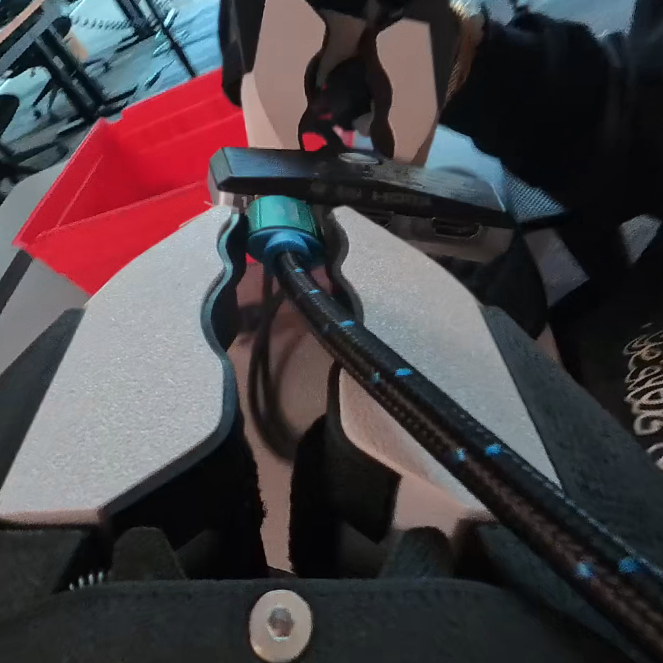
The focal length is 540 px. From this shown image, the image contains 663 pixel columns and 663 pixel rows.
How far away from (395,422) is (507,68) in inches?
12.50

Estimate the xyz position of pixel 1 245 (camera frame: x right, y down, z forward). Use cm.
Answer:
(-48.4, -12.8, 73.6)

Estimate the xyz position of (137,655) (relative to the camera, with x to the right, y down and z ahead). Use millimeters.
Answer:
(-18, 28, 51)

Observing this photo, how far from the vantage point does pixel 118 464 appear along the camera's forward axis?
69 millimetres

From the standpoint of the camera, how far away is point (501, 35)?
1.029ft

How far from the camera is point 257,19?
0.645 ft

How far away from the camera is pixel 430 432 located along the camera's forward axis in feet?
0.246

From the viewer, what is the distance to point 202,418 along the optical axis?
0.075 m

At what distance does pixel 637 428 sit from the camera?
0.277 m

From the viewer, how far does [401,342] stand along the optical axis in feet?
0.292

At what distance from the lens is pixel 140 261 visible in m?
0.101

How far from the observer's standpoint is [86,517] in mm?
64

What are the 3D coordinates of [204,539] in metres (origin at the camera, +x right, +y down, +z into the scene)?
(-0.074, 0.114, 0.319)
